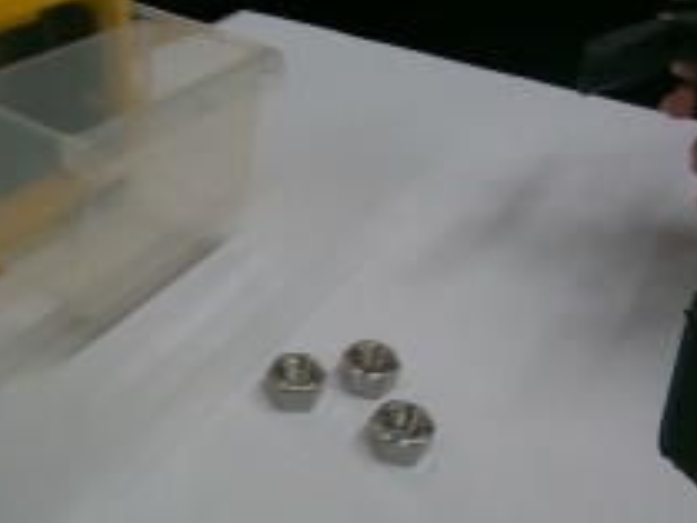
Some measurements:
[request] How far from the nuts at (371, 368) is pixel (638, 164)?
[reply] 27.2 centimeters
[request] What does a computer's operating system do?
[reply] It manages the computer's hardware and lets other programs run on it.
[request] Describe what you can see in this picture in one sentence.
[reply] Three silver hex nuts sit on a white surface near a clear plastic container, with part of a hand visible at the right edge.
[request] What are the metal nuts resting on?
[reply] The metal nuts are resting on a white surface.
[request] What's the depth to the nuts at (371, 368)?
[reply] 30.2 centimeters
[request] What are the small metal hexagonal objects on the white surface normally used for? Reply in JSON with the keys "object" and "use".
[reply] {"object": "hex nut", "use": "threading onto a bolt to fasten parts together"}
